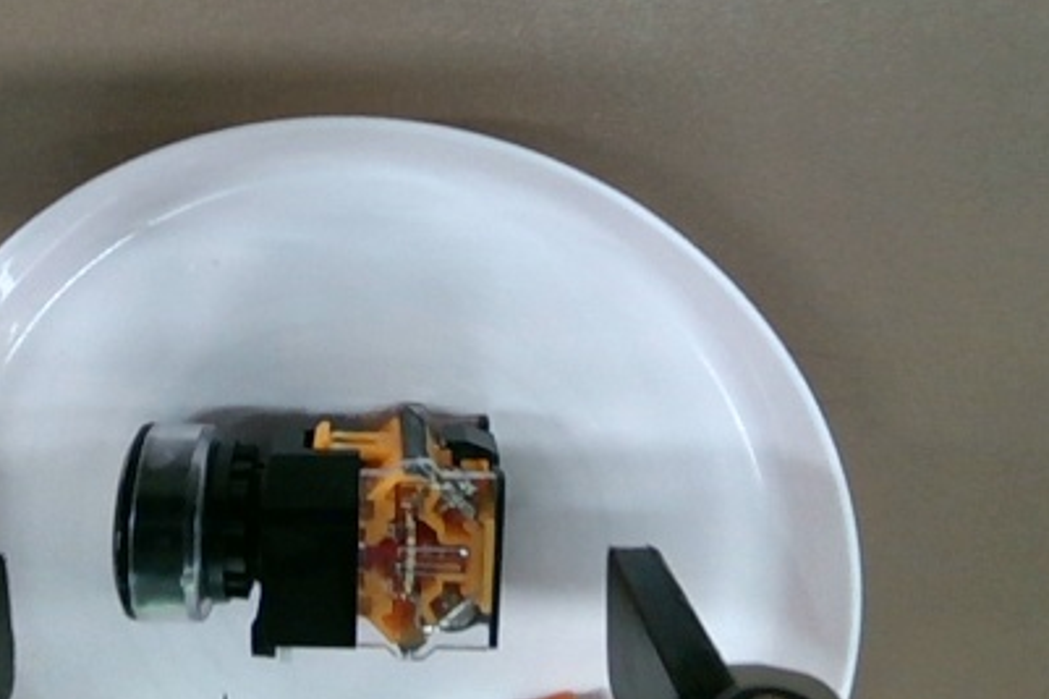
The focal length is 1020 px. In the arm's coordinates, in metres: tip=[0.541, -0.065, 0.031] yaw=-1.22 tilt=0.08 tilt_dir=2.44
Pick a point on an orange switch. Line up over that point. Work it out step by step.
Orange switch: pixel (317, 532)
Going straight down, the gripper lands at: (314, 542)
Error right in the image: about 0.001 m
Error up in the image: about 0.002 m
Image right, in the arm's axes = (cos(yaw), sin(yaw)) = (cos(-1.22), sin(-1.22)) = (0.344, -0.939)
Image up, in the arm's axes = (-sin(yaw), cos(yaw)) = (0.939, 0.344)
Move = error right * image right + error up * image up = 0.001 * (0.344, -0.939) + 0.002 * (0.939, 0.344) = (0.002, 0.000) m
Target = tip + move = (0.541, -0.065) + (0.002, 0.000) = (0.543, -0.065) m
Distance to move = sqrt(0.002^2 + 0.000^2) = 0.002 m
Lined up already (within 0.02 m)? 0.002 < 0.02, so yes
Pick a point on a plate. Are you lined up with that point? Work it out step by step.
Plate: pixel (317, 223)
Going straight down, the gripper lands at: (314, 542)
Error right in the image: about -0.001 m
Error up in the image: about 0.052 m
Image right, in the arm's axes = (cos(yaw), sin(yaw)) = (cos(-1.22), sin(-1.22)) = (0.344, -0.939)
Image up, in the arm's axes = (-sin(yaw), cos(yaw)) = (0.939, 0.344)
Move = error right * image right + error up * image up = -0.001 * (0.344, -0.939) + 0.052 * (0.939, 0.344) = (0.048, 0.019) m
Target = tip + move = (0.541, -0.065) + (0.048, 0.019) = (0.589, -0.046) m
Distance to move = sqrt(0.048^2 + 0.019^2) = 0.052 m
Lined up (within 0.02 m)? 0.052 >= 0.02, so no
